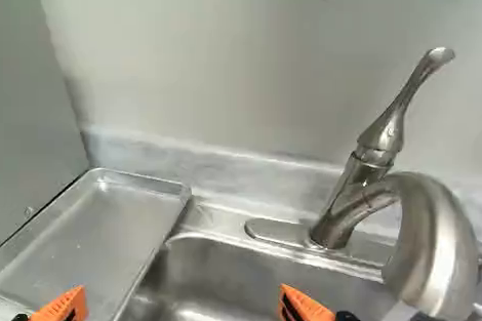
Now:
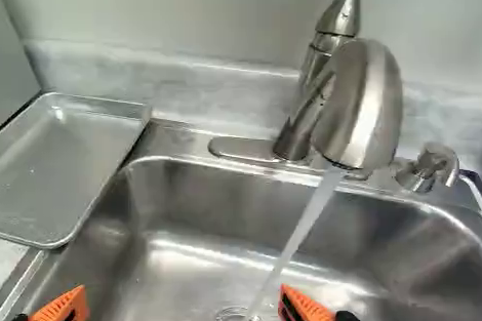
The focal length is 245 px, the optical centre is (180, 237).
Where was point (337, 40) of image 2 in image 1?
[381, 153]
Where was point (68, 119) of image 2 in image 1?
[111, 192]
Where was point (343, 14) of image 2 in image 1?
[387, 134]
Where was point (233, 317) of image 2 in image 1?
out of view
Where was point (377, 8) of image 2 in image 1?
[412, 118]
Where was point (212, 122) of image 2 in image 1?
[247, 202]
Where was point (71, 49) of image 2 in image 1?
[121, 135]
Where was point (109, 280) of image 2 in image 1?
out of view
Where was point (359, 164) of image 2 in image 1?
[438, 309]
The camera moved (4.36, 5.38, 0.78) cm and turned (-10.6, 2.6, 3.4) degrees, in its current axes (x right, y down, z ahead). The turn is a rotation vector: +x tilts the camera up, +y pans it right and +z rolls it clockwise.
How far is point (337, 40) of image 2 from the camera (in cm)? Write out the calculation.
Match in image 1: (381, 153)
Lens distortion: too large to triangulate
Estimated depth ≈ 26.5 cm
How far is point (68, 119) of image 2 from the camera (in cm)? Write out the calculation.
Match in image 1: (111, 192)
Lens distortion: small
Corrected for the turn = (111, 192) rotated by (10.6, -2.6, -3.4) degrees = (91, 147)
Disparity in y = 147 - 119 = 28 px
Pixels from centre = 147 - 237 = -90 px
Depth = (focal length · move down - pixels from centre · move ahead) / disparity = (245 · 5.38 - (-90) · 0.78) / 28 = (1318.1 - (-70.2)) / 28 = 1388.3 / 28 = 49.6 cm
